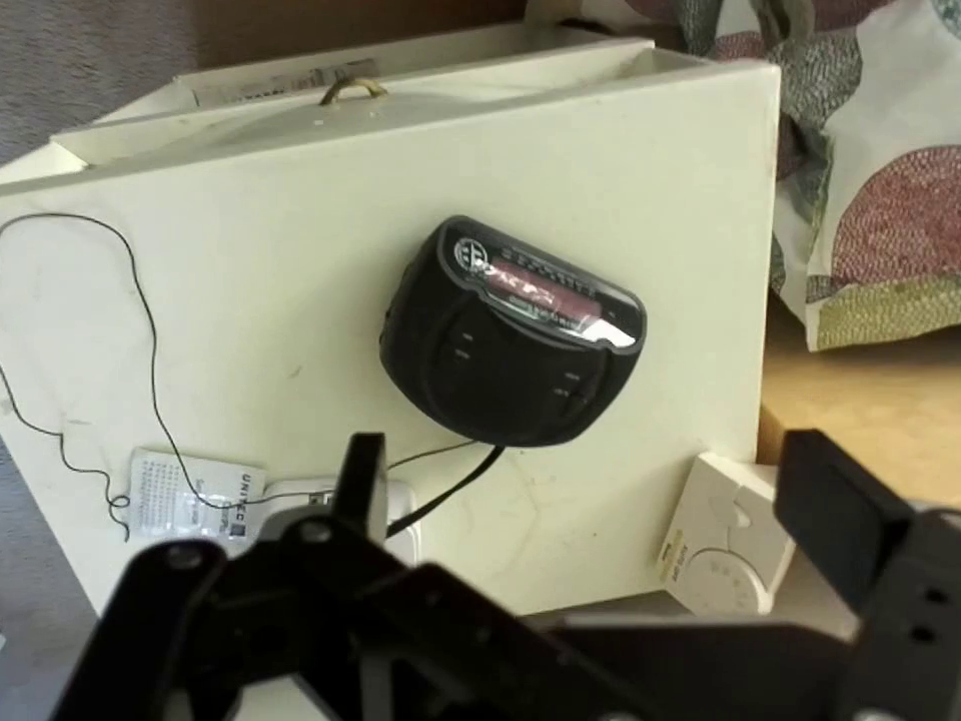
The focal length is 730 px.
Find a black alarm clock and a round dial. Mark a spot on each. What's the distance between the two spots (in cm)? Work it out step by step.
Black alarm clock: pixel (513, 350), depth ≈ 37.8 cm
Round dial: pixel (724, 584), depth ≈ 46.9 cm
Offset across the image ≈ 20.5 cm
Depth offset = 46.9 − 37.8 = 9.1 cm
Distance = √(offset across the image² + depth offset²) = √(20.5² + 9.1²) = 22.4 cm
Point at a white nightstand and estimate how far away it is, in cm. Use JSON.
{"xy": [284, 340], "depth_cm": 41.8}
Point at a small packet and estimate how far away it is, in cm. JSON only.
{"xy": [163, 497], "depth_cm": 45.4}
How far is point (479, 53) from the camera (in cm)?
90.4
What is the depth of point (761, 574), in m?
0.45
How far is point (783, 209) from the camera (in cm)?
54.0
